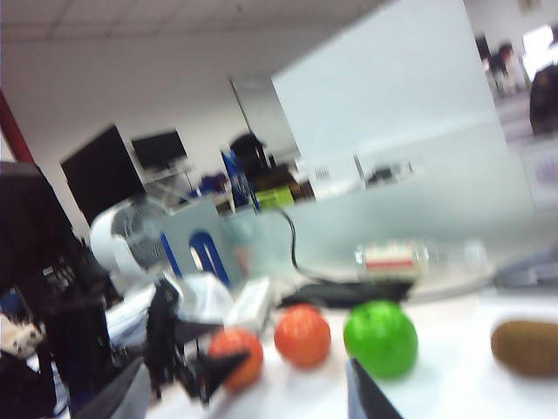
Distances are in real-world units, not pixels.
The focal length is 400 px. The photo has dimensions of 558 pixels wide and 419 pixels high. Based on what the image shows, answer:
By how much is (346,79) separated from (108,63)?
4.005 m

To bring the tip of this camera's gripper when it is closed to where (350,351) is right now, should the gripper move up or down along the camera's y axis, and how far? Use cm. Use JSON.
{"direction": "down", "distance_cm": 12.0}

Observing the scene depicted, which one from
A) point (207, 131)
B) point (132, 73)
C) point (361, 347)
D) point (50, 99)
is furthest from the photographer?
point (207, 131)

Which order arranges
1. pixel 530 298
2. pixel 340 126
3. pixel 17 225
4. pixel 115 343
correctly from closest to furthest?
1. pixel 530 298
2. pixel 115 343
3. pixel 340 126
4. pixel 17 225

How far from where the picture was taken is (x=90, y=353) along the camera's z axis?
0.418 metres

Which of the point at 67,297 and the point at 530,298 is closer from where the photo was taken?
the point at 530,298

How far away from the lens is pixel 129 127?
4139 mm

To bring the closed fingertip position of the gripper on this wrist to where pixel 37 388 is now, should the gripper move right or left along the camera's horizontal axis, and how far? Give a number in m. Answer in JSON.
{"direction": "left", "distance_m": 0.233}

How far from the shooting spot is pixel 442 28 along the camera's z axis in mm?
656

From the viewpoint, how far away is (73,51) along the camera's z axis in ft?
12.804

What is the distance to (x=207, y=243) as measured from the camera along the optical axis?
3.179ft

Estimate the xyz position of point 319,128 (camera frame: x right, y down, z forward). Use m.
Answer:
(0.087, -0.196, 0.976)

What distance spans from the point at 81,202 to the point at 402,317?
1760 mm

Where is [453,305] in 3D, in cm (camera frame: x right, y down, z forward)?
(22.9, 13.0, 53.7)

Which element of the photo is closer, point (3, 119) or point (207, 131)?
point (3, 119)

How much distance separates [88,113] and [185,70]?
1318 mm

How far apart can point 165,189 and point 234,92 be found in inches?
69.65

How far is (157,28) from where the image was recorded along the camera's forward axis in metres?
4.394

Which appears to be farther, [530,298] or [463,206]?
[463,206]

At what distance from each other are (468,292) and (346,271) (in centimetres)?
27.9

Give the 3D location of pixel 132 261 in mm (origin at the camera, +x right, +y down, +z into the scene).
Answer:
(-393, 137, 1028)

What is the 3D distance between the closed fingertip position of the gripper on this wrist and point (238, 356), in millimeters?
422

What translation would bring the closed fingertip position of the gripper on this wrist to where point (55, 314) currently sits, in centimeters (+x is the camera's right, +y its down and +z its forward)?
(-22.8, 7.3, 31.6)

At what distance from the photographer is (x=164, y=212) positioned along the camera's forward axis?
3.720 feet

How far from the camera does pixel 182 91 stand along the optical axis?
4635 millimetres

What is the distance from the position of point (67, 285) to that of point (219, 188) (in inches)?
121.25

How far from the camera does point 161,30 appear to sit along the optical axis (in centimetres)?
448.8
